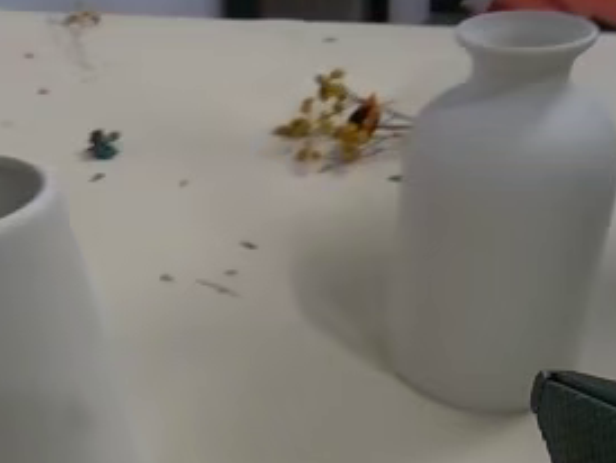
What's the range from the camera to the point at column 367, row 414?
0.321 m.
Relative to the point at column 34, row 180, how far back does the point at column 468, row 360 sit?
0.103 m.
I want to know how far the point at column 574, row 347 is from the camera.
0.322 m.
